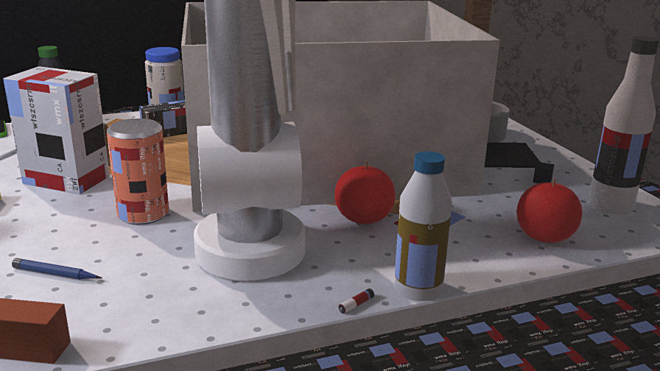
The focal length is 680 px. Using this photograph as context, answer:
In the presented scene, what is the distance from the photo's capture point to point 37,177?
95.2cm

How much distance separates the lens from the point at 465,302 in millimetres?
737

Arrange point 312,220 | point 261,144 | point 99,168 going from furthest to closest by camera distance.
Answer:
point 99,168
point 312,220
point 261,144

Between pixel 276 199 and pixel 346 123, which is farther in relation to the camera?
pixel 346 123

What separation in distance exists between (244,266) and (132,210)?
20.0 centimetres

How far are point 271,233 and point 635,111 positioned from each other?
0.48m

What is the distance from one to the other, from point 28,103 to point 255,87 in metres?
0.39

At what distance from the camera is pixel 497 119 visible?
1.14 meters

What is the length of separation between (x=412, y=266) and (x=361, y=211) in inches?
5.99

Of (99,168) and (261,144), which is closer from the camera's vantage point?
(261,144)

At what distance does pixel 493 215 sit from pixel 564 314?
1.49 metres

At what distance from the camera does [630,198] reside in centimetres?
90.9

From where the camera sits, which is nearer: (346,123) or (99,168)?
(346,123)

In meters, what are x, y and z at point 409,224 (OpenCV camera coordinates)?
(0.081, 0.040, 0.690)

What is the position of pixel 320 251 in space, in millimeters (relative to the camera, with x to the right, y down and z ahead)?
(-12, 78, 811)

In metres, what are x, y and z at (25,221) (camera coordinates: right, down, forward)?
(-0.386, 0.046, 0.863)

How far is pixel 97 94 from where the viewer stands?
0.94m

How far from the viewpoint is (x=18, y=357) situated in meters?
0.62

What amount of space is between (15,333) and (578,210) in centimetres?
61.9

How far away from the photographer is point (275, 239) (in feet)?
2.50

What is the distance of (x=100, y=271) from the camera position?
759mm

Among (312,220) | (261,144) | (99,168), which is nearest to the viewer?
(261,144)

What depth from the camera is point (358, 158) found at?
0.91 m
